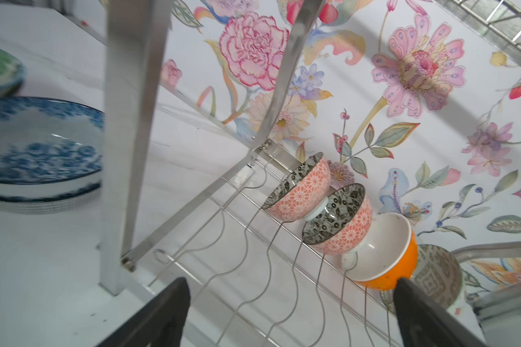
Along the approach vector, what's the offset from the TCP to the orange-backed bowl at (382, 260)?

138 millimeters.

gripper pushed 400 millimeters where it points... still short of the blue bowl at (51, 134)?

No.

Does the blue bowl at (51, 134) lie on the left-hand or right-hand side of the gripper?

Left.

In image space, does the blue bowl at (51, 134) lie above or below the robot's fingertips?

Above.

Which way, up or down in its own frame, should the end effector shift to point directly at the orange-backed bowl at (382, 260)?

Down.

